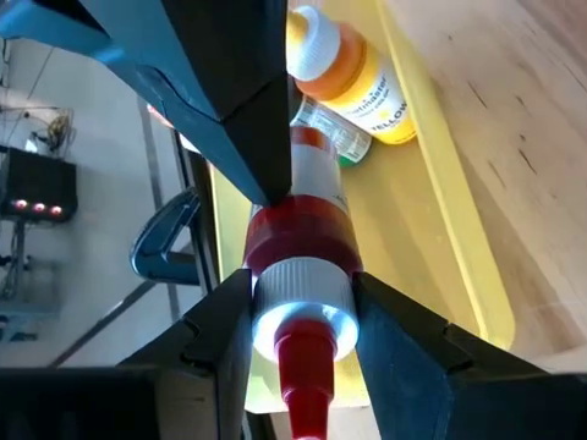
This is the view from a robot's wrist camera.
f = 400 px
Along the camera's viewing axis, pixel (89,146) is 3.08 m out.
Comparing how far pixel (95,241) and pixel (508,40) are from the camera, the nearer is pixel (508,40).
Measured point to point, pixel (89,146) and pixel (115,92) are 0.50 m apart.
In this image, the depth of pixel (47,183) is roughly 2.93 m.
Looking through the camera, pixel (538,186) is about 0.18 m away.
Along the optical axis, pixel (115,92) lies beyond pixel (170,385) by 2.86 m.
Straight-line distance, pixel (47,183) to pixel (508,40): 3.39 m.
